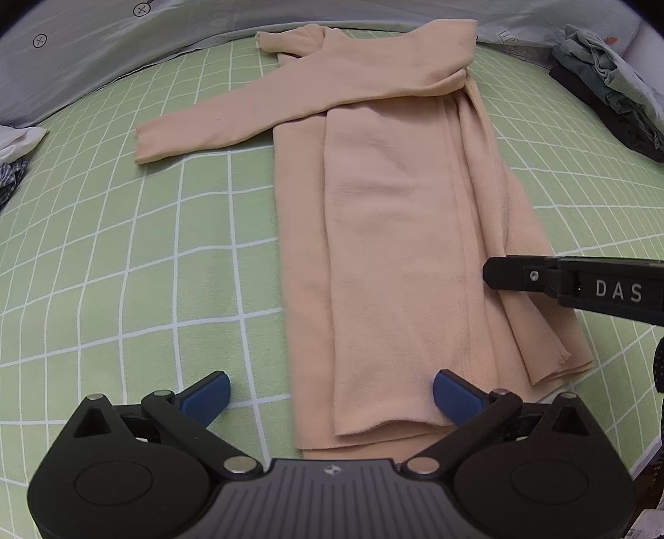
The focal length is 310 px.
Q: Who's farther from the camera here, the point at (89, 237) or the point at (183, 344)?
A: The point at (89, 237).
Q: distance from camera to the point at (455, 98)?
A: Approximately 24.0 cm.
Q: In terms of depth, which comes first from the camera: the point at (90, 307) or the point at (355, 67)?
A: The point at (90, 307).
